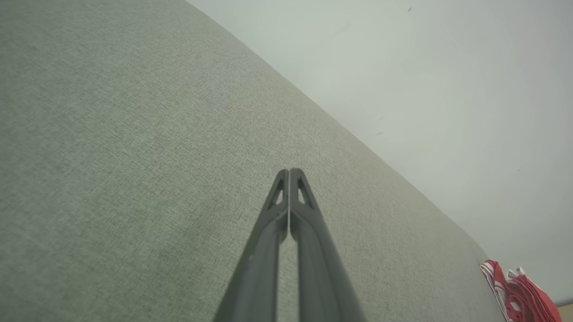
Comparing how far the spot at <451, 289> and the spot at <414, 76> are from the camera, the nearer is the spot at <451, 289>.
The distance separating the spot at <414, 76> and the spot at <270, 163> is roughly 0.507 m.
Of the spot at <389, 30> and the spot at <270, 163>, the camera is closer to the spot at <270, 163>.
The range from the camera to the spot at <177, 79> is 0.232 m.
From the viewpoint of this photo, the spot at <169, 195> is 0.158 m away.
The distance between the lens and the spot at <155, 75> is 0.218 m.
